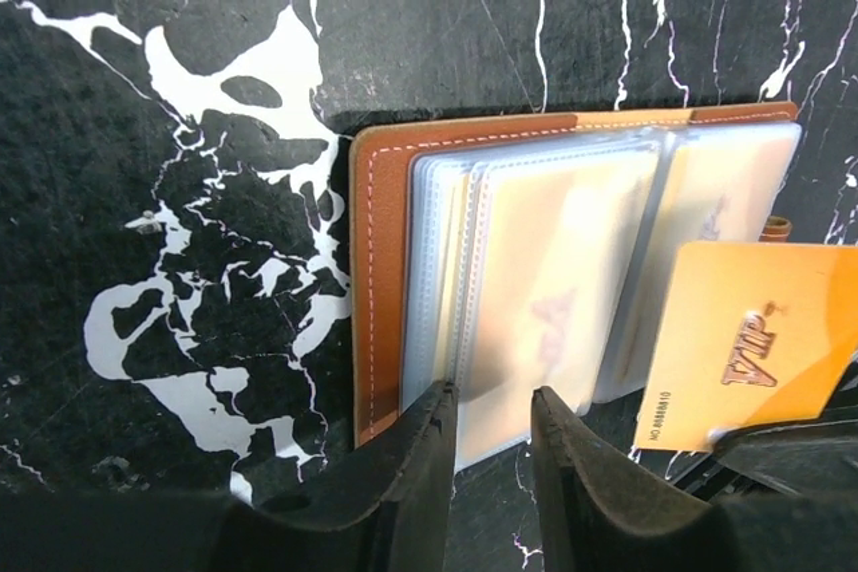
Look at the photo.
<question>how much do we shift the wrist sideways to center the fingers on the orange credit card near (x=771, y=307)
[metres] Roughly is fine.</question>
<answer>Close to 0.07 m right.</answer>
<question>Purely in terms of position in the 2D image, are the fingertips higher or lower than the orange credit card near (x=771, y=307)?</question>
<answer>The fingertips are lower in the 2D image.</answer>
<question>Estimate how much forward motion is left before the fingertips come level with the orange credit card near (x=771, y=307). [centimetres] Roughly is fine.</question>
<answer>2 cm in the pointing direction.</answer>
